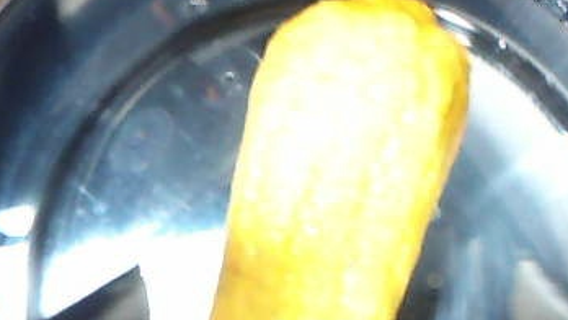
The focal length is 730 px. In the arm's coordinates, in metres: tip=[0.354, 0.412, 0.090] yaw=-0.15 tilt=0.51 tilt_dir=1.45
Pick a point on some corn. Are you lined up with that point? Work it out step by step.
Corn: at (341, 286)
Where the gripper would land: (335, 277)
Gap right in the image ≈ 0.001 m
Gap up in the image ≈ 0.000 m
Image right, in the arm's axes = (cos(yaw), sin(yaw)) = (cos(-0.15), sin(-0.15)) = (0.989, -0.149)
Image up, in the arm's axes = (-sin(yaw), cos(yaw)) = (0.149, 0.989)
Move = gap right * image right + gap up * image up = 0.001 * (0.989, -0.149) + 0.000 * (0.149, 0.989) = (0.001, 0.000) m
Target = tip + move = (0.354, 0.412) + (0.001, 0.000) = (0.355, 0.412) m
Distance to move = sqrt(0.001^2 + 0.000^2) = 0.001 m
Lined up (within 0.02 m)? 0.001 < 0.02, so yes
